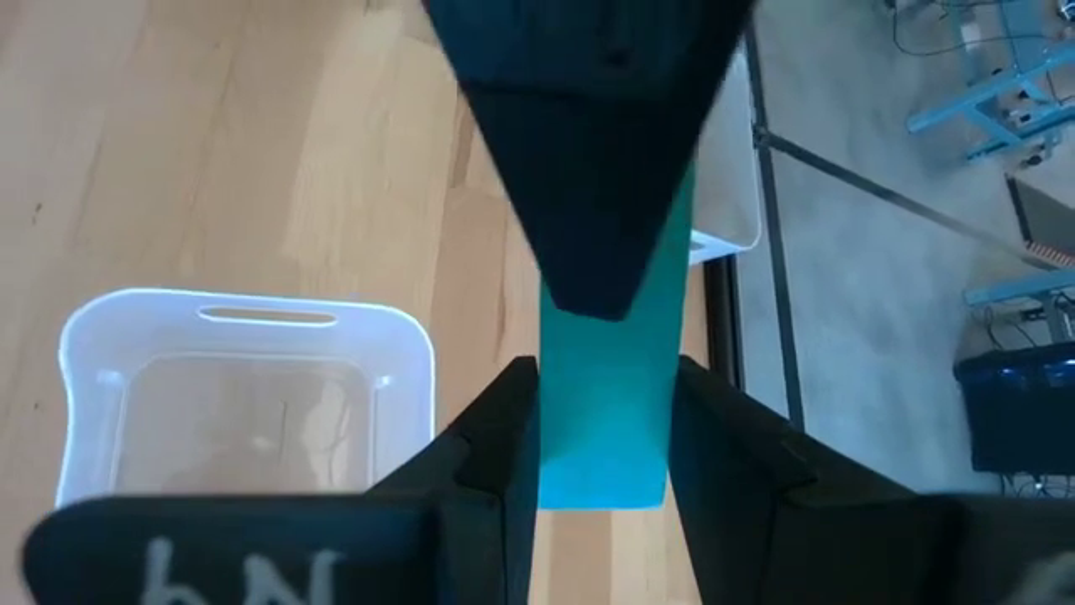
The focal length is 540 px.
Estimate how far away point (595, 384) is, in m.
0.100
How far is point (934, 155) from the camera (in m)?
2.843
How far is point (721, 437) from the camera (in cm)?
7.7
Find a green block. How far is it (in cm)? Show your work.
Location: (605, 420)
Endpoints: (540, 328), (679, 338)
Size in the image = sqrt((679 - 540)**2 + (338 - 328)**2) = 139 px
Physical size ~ 2.5 cm
Depth = focal length * physical size / size in the image = 540 * 2.5 / 139 = 9.7 cm
